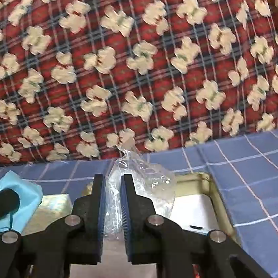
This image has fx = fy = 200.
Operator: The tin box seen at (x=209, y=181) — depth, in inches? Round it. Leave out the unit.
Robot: 11
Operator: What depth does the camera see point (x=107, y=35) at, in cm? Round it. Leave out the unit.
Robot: 41
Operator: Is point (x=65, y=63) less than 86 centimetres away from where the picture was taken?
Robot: yep
